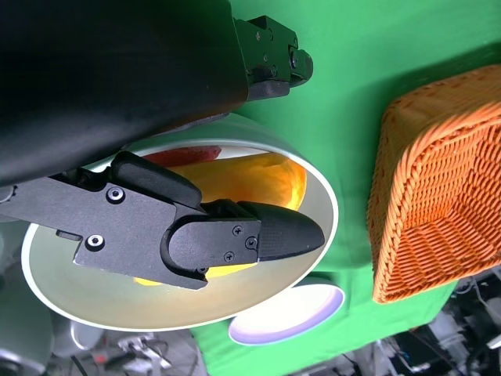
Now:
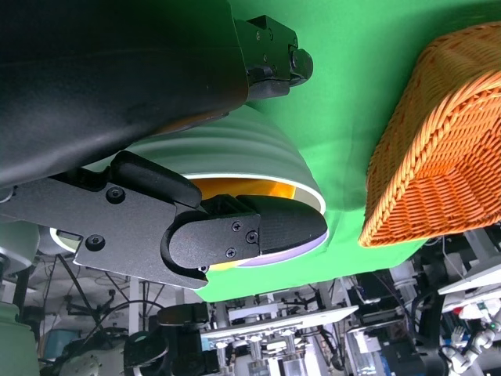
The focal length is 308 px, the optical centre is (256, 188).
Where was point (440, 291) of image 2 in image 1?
[490, 345]
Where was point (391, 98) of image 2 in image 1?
[368, 156]
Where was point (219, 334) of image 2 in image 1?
out of view
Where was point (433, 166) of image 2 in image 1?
[429, 211]
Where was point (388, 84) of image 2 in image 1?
[362, 145]
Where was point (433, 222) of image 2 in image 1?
[446, 267]
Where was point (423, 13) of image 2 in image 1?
[374, 84]
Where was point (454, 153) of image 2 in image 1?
[446, 196]
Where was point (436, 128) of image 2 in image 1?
[406, 177]
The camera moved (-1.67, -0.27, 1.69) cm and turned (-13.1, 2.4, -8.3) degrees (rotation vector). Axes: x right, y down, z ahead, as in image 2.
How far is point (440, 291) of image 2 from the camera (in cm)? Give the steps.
Match in image 1: (490, 345)
Lens distortion: small
Corrected for the turn = (490, 345) rotated by (13.1, -2.4, 8.3) degrees = (433, 288)
Parallax in x = 433 - 440 = -7 px, too small to triangulate
Estimated depth ~ 140.3 cm
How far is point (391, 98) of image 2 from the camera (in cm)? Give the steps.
Match in image 1: (368, 156)
Lens distortion: small
Corrected for the turn = (368, 156) rotated by (13.1, -2.4, 8.3) degrees = (367, 100)
Parallax in x = 367 - 391 = -24 px
Pixels from centre = 367 - 256 = 111 px
Depth = (focal length * move right - pixels from centre * move ahead) / parallax = (308 * (-1.67) - 111 * 1.69) / (-24) = (-514.36 - 187.59) / (-24) = -701.95 / (-24) = 29.2 cm
